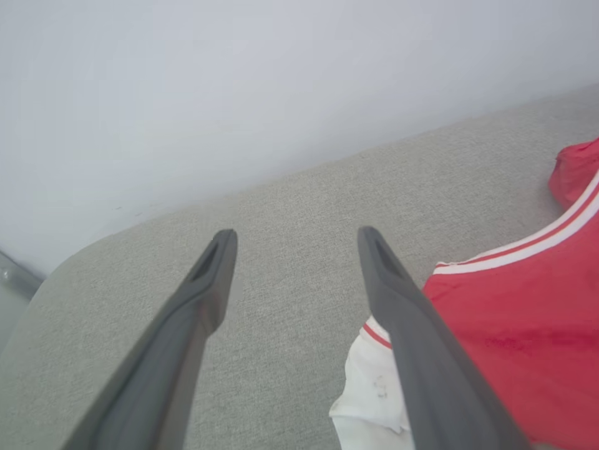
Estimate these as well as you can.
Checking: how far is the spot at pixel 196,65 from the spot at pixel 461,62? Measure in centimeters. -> Best guess: 45.0 cm.
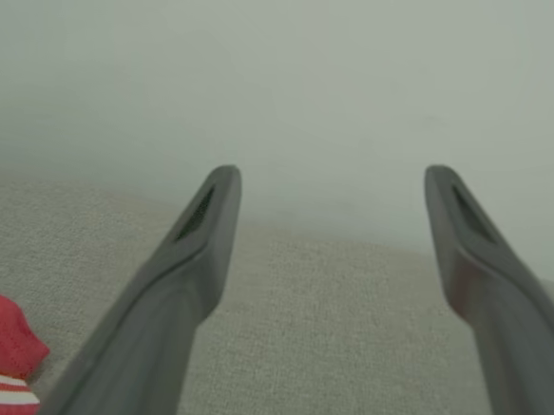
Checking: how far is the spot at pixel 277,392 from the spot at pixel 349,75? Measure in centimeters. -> Best guess: 33.3 cm.
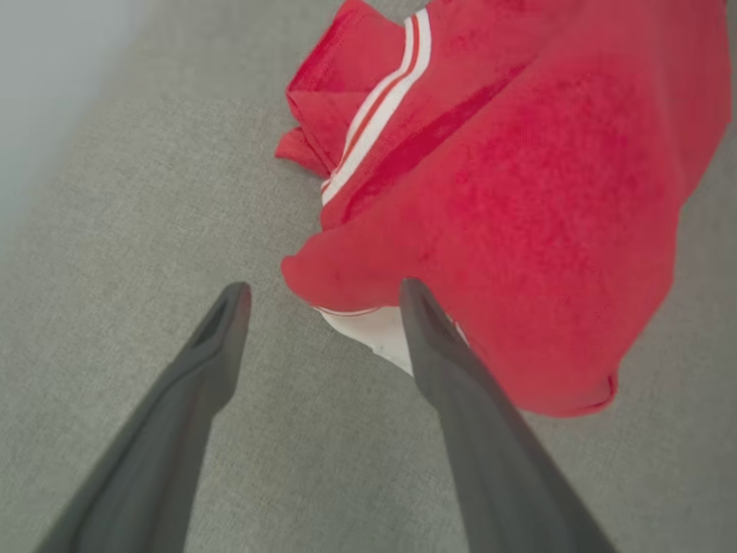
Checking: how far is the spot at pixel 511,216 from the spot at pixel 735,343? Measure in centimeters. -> Best guess: 15.8 cm.
